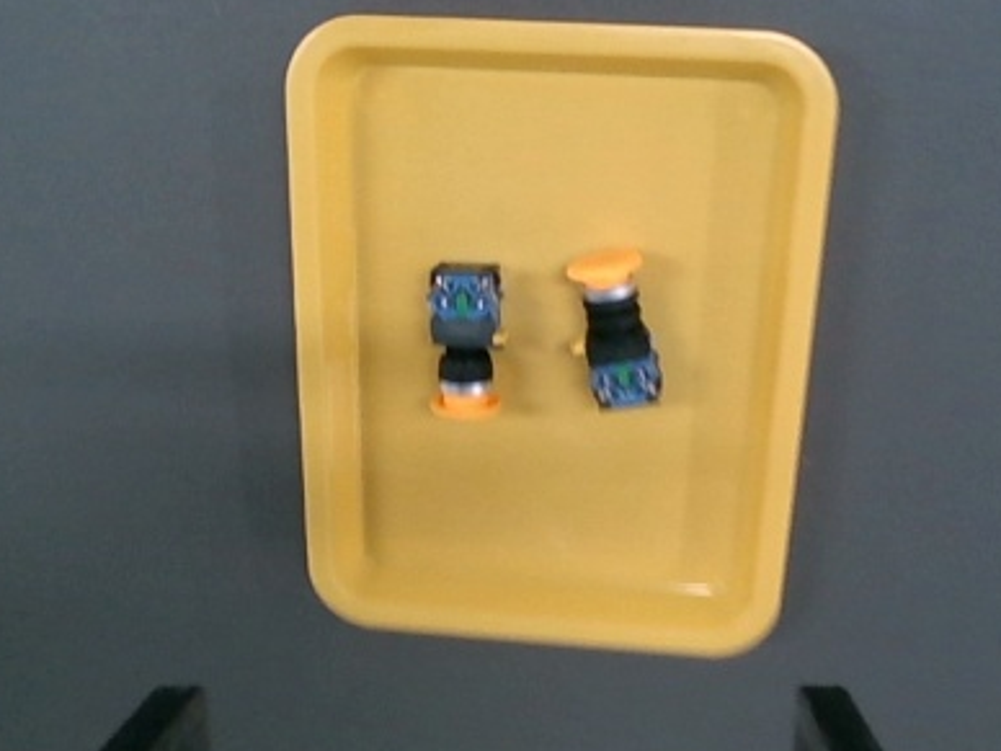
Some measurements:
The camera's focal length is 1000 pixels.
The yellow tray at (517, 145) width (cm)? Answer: 26.3 centimetres.
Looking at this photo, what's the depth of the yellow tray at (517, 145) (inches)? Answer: 20.2 inches.
